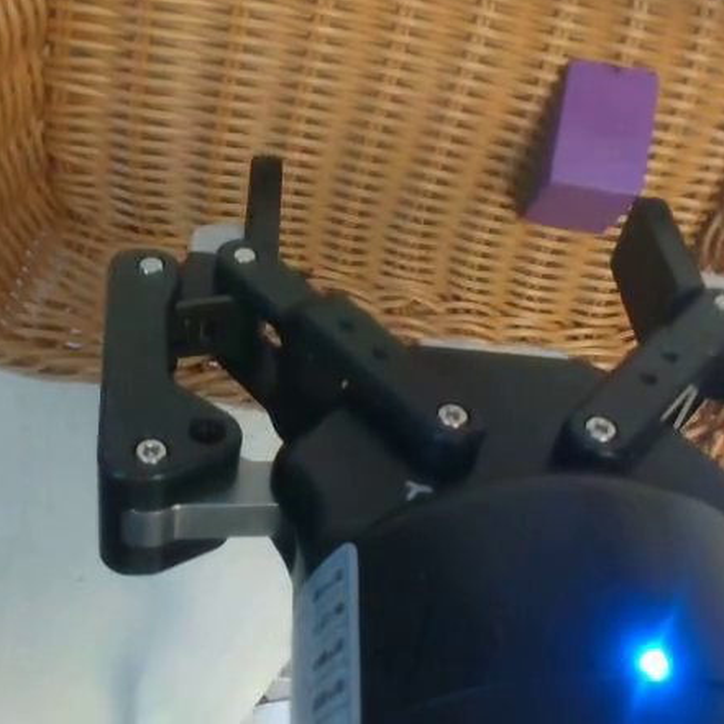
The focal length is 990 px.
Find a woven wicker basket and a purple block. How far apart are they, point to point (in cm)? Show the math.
Woven wicker basket: pixel (92, 84), depth ≈ 33.5 cm
Purple block: pixel (591, 181), depth ≈ 32.7 cm
Offset across the image ≈ 16.8 cm
Depth offset = 33.5 − 32.7 = 0.8 cm
Total distance = √(offset across the image² + depth offset²) = √(16.8² + 0.8²) = 16.8 cm
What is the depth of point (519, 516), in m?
0.12
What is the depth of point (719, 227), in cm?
36.1
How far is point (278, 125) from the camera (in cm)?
34.3
